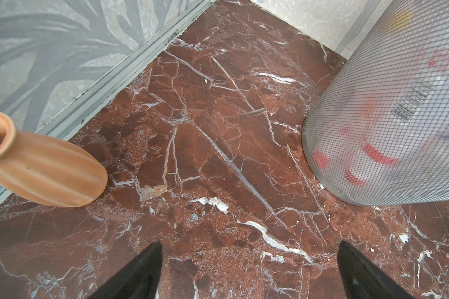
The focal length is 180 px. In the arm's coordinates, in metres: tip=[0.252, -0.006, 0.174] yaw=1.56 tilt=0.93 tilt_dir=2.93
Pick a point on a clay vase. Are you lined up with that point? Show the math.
Clay vase: at (47, 169)
Spot straight below the gripper: (215, 246)
Offset right in the image ≈ -0.154 m
Offset up in the image ≈ 0.057 m
Image right, in the arm's axes = (cos(yaw), sin(yaw)) = (cos(1.56), sin(1.56)) = (0.011, 1.000)
Image up, in the arm's axes = (-sin(yaw), cos(yaw)) = (-1.000, 0.011)
Move = offset right × image right + offset up × image up = -0.154 × (0.011, 1.000) + 0.057 × (-1.000, 0.011) = (-0.059, -0.153) m
Target = tip + move = (0.252, -0.006) + (-0.059, -0.153) = (0.193, -0.159) m
Distance to move = √((-0.059)² + (-0.153)²) = 0.164 m
Lined up (within 0.02 m)? 0.164 ≥ 0.02, so no
